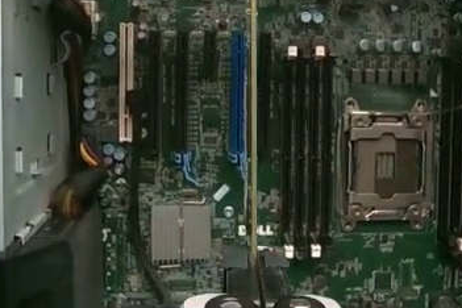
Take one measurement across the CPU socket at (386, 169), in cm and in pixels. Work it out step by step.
Physical size ≈ 8.2 cm
Opposite edges: (386, 221), (388, 114)
Size in the image = √((388 − 386)² + (221 − 114)²) = 107 px
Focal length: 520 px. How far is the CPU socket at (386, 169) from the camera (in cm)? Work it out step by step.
Distance from the camera = focal length × physical size / size in the image = 520 × 8.2 / 107 = 39.9 cm
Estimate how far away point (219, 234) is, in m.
0.395
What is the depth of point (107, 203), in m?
0.383
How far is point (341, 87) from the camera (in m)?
0.398
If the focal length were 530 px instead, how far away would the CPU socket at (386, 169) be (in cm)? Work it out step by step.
Distance from the camera = focal length × physical size / size in the image = 530 × 8.2 / 107 = 40.6 cm
